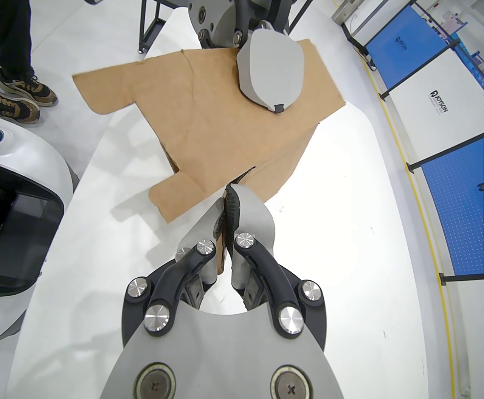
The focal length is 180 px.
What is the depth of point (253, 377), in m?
0.049
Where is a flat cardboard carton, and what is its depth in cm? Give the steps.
Pixel: (211, 125)
Edge pixels: (199, 49), (229, 181)
Span in the image = √((229 - 199)² + (181 - 49)²) = 135 px
True span ≈ 9.3 cm
Distance = focal length × true span / span in the image = 180 × 9.3 / 135 = 12.4 cm
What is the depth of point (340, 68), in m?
2.222
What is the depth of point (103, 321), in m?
0.152
